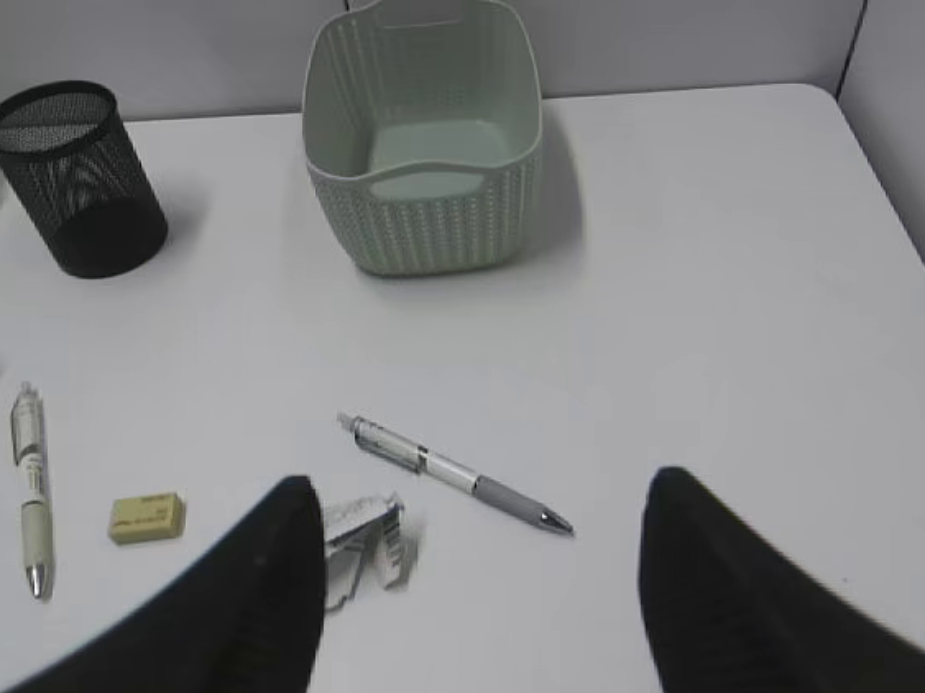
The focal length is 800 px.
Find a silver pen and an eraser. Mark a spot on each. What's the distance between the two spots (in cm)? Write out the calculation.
Silver pen: at (375, 439), depth ~ 44.0 cm
Eraser: at (148, 518), depth ~ 41.3 cm
Offset across the image ~ 11.7 cm
Depth offset = 44.0 - 41.3 = 2.7 cm
Straight-line distance = sqrt(offset across the image**2 + depth offset**2) = sqrt(11.7**2 + 2.7**2) = 12.0 cm
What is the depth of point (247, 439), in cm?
45.4
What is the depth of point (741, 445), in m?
0.432
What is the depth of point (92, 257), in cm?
53.8
